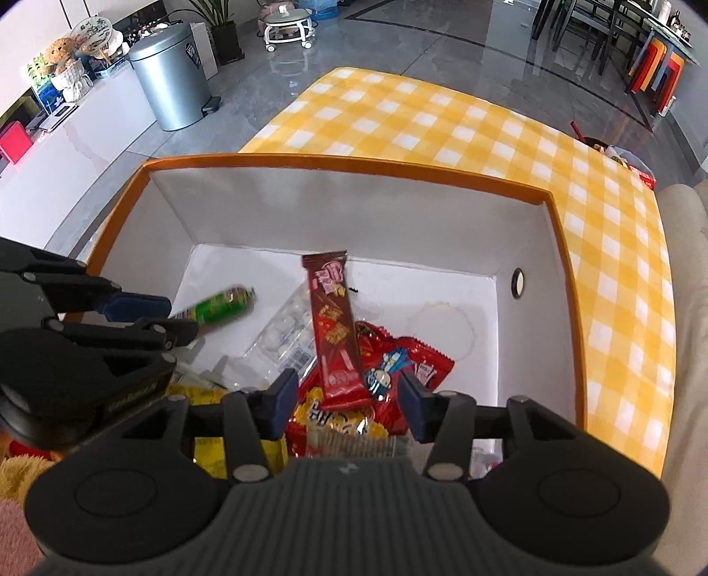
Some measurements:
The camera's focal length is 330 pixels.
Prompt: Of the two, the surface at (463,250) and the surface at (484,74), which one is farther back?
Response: surface at (484,74)

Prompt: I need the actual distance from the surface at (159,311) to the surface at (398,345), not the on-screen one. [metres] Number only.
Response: 0.160

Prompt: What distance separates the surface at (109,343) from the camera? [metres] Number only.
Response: 0.109

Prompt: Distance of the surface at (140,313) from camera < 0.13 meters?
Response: no

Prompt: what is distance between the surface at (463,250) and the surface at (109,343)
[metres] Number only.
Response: 0.240

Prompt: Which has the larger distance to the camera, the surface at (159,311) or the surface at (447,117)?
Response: surface at (447,117)

